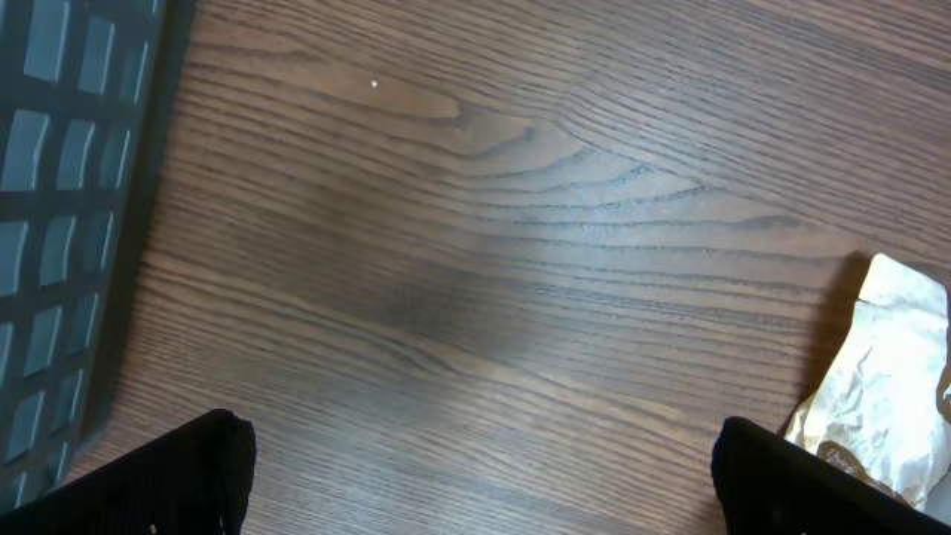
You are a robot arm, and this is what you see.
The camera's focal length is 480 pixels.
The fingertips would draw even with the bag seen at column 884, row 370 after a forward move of 0.126 metres.
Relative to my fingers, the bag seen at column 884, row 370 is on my right.
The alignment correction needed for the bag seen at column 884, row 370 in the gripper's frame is 0.208 metres to the right and 0.082 metres down.
